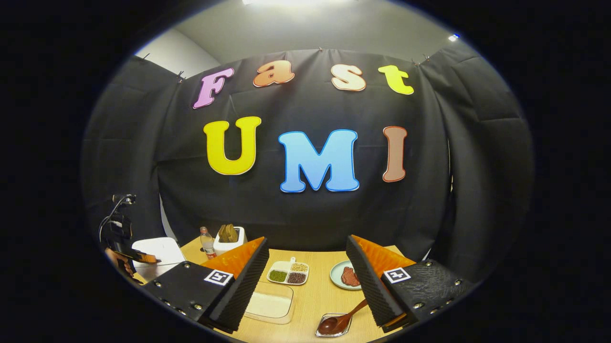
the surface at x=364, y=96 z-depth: 68.3 centimetres.
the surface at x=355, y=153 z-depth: 68.4 centimetres.
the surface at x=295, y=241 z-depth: 70.0 centimetres.
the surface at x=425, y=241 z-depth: 60.1 centimetres.
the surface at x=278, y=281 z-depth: 43.6 centimetres.
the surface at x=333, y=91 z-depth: 69.2 centimetres.
